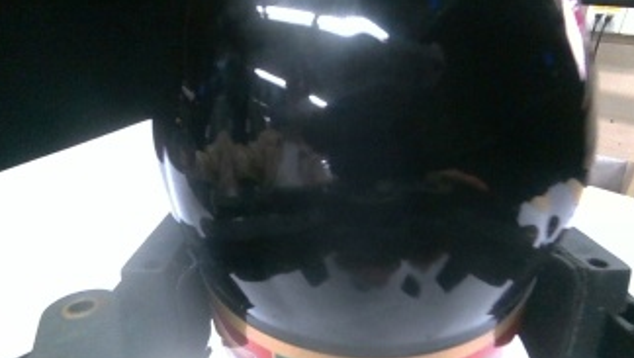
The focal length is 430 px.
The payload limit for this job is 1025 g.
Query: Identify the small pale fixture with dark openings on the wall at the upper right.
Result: It looks like an electrical outlet.
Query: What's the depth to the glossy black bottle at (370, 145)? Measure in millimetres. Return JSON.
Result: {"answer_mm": 46}
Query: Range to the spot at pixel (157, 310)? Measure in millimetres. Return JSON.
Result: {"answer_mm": 70}
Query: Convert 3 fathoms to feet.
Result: 3 fathoms is 18 feet.
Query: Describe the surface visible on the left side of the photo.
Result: It is a plain, brightly lit white surface.
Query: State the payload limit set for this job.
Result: The payload limit for this job is 1025 g.
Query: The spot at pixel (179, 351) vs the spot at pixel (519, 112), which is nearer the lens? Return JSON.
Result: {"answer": "spot at pixel (519, 112)"}
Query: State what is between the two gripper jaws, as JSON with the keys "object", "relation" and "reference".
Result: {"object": "glossy black rounded object", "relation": "between", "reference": "gripper jaws"}
